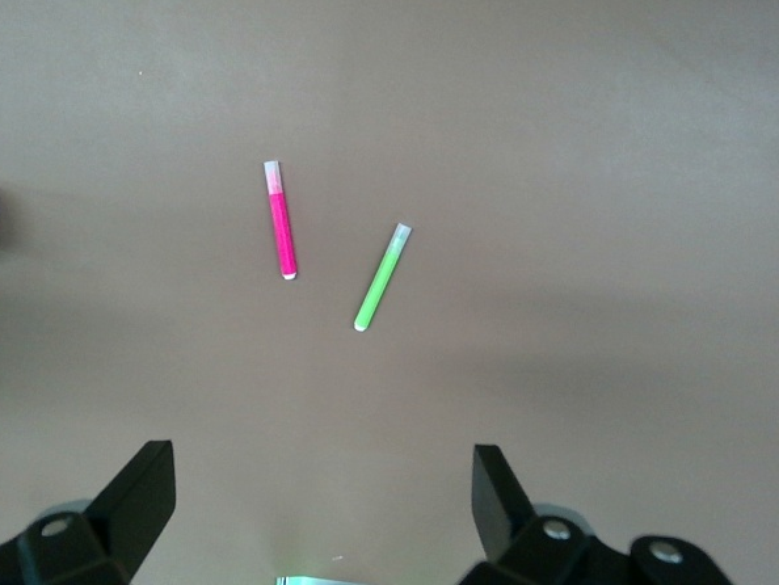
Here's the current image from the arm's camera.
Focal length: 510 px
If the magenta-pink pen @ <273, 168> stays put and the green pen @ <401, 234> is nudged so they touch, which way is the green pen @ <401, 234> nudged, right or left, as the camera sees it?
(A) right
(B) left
B
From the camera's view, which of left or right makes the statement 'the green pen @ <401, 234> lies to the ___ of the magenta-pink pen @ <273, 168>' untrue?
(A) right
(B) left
B
